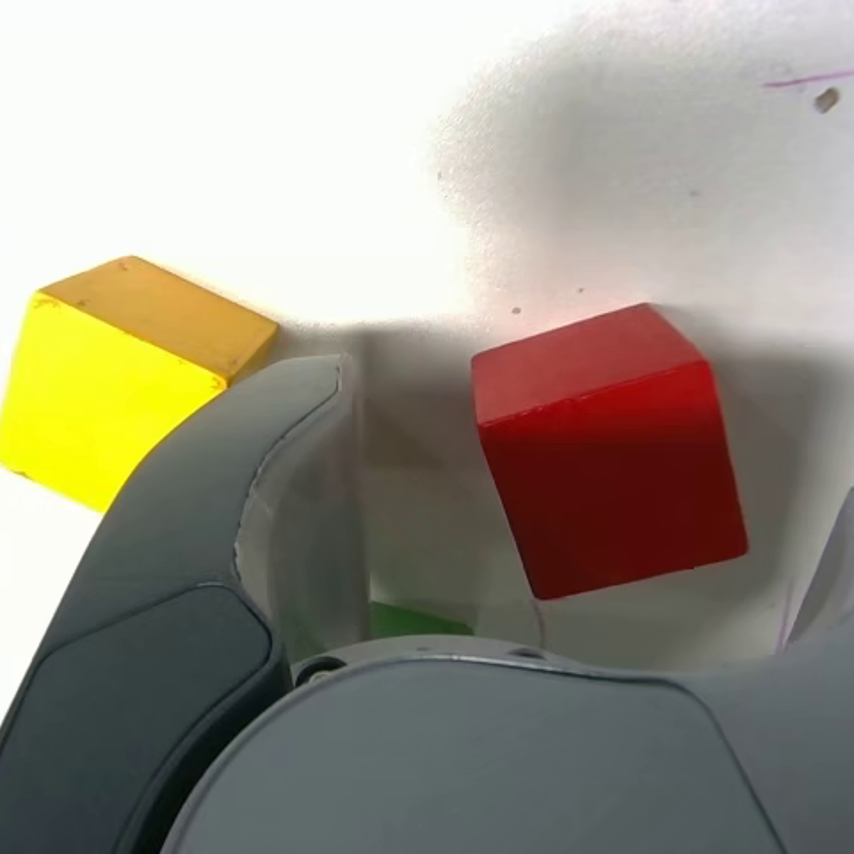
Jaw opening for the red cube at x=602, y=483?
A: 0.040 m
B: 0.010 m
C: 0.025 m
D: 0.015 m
A
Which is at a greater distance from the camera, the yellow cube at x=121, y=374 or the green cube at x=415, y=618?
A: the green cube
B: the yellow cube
A
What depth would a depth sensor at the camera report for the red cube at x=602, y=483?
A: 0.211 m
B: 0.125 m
B
